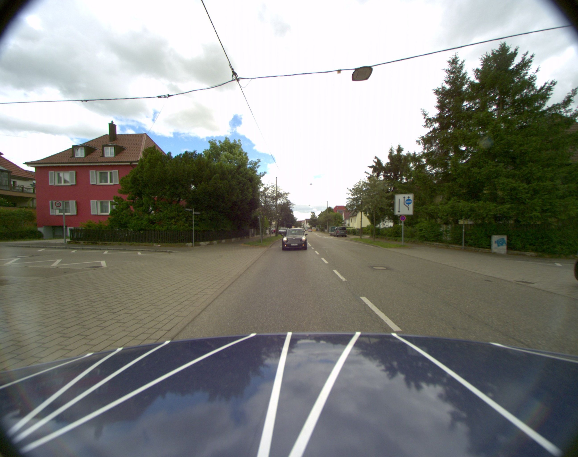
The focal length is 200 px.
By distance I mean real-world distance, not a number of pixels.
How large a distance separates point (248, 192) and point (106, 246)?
10793 millimetres

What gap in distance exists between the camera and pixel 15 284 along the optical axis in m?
5.60

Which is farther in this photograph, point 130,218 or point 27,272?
point 130,218

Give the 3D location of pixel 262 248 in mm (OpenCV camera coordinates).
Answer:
(-2270, 1408, 16458)

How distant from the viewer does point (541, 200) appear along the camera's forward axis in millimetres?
10263

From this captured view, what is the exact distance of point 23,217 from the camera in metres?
17.8

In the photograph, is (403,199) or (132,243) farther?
(403,199)

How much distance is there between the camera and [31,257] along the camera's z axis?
398 inches

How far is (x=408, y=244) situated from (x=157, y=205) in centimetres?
1999

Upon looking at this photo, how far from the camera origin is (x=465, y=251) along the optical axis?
525 inches

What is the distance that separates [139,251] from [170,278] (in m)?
7.82

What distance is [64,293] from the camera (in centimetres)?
504

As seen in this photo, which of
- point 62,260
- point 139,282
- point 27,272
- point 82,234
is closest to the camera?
point 139,282

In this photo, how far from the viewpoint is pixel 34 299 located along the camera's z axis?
4.47 metres

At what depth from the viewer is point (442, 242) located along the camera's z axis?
15.5 m

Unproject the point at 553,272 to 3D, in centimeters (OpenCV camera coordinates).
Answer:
(1000, 157, 771)

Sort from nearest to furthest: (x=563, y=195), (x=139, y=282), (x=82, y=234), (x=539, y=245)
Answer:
(x=139, y=282)
(x=563, y=195)
(x=539, y=245)
(x=82, y=234)

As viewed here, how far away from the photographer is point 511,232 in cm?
1238

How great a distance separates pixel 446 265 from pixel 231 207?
47.8 ft

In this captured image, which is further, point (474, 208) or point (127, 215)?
point (127, 215)

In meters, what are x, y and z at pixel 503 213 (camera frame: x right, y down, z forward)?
(11.77, -0.97, 11.18)

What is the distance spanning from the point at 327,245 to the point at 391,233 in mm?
11796

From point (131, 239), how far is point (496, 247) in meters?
23.9
